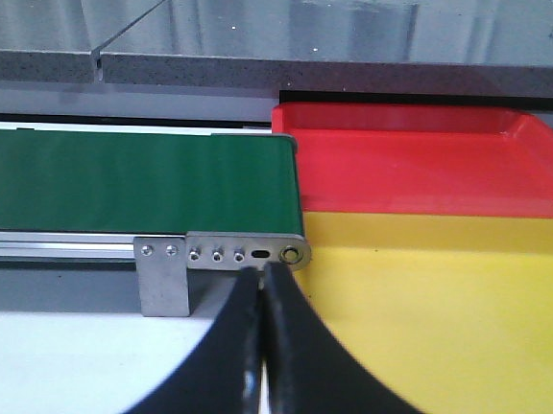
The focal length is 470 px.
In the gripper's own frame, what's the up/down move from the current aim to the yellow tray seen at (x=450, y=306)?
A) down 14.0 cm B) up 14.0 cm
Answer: A) down 14.0 cm
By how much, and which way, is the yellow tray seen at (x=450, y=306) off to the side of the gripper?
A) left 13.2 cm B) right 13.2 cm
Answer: B) right 13.2 cm
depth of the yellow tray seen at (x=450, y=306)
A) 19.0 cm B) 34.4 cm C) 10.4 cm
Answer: B) 34.4 cm
